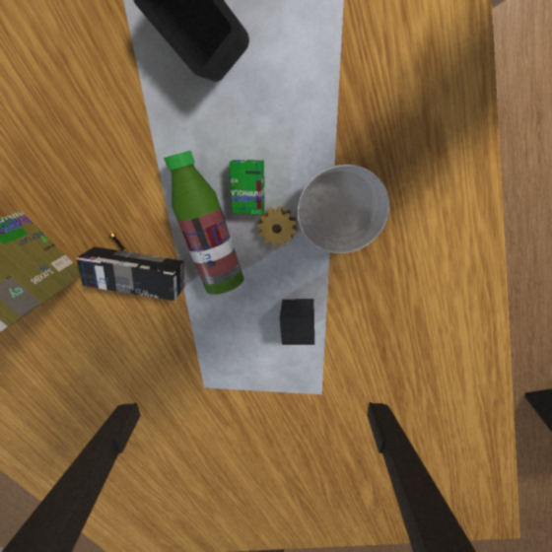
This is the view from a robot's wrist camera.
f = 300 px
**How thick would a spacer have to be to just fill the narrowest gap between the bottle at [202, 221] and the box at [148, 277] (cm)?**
3.0

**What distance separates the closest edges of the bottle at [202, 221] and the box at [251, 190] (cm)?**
1.1

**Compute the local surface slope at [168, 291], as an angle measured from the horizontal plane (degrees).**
1

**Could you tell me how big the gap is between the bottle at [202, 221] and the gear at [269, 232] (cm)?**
3.4

